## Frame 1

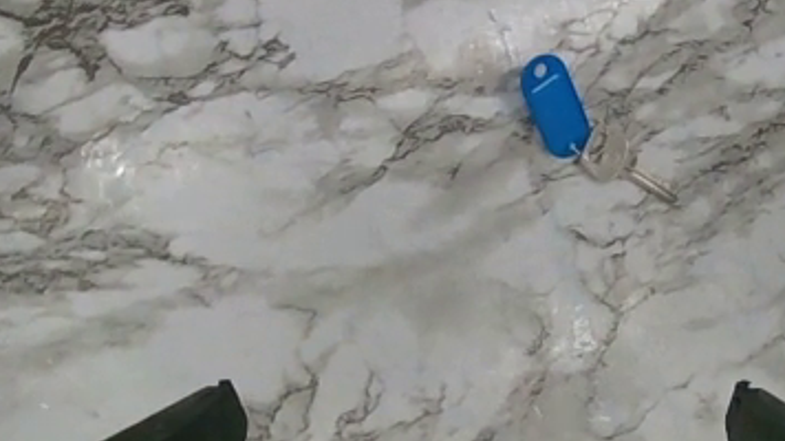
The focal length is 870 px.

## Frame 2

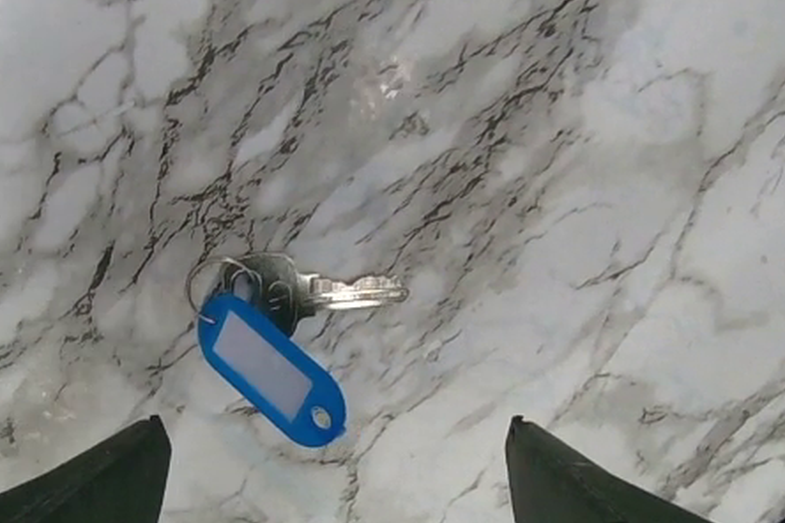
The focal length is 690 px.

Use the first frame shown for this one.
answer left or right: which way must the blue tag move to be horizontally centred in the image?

left

